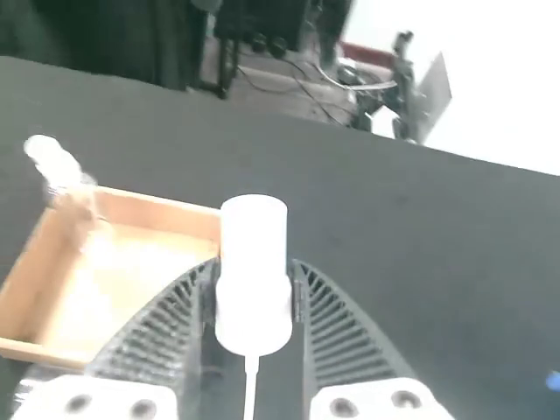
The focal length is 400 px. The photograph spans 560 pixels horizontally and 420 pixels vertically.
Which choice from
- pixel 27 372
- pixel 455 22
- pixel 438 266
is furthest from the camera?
pixel 455 22

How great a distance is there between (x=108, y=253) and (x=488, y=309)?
382 millimetres

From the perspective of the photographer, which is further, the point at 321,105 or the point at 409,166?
the point at 321,105

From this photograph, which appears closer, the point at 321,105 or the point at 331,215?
the point at 331,215

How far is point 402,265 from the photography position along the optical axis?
41.8 centimetres

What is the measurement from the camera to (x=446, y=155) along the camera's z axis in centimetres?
50.9

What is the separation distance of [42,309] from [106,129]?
0.217 metres

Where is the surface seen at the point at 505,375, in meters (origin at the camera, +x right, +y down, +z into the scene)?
(0.213, 0.158, 0.368)

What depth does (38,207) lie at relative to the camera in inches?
15.83

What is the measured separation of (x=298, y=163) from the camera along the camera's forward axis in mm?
475

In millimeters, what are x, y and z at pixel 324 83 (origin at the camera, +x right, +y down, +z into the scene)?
(187, -467, 1531)

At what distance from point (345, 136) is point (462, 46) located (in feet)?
2.425

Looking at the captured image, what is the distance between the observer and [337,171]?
18.68 inches

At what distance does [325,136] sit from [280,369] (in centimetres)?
28.3

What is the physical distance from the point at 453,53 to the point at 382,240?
86.4 centimetres

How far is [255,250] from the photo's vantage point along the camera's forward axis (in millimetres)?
116

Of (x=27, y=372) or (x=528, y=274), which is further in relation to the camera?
(x=528, y=274)

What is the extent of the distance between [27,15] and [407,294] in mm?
710

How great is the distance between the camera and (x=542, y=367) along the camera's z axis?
376mm

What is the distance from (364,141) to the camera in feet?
1.657

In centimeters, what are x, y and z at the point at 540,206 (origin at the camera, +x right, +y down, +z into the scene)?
(32.0, 0.3, 48.2)

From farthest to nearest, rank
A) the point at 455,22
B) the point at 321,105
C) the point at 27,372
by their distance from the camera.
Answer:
1. the point at 321,105
2. the point at 455,22
3. the point at 27,372

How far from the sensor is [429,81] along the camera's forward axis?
111.7cm
